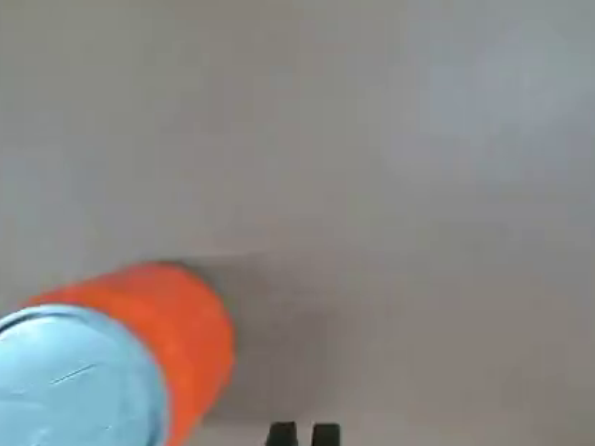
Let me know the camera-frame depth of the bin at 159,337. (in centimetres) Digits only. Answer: 43.1
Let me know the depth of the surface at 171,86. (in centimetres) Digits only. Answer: 60.8
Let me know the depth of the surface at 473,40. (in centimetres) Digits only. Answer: 57.3
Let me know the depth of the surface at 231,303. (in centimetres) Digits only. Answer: 61.0
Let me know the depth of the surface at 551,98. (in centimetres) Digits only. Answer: 56.7
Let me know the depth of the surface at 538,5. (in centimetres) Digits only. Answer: 56.5
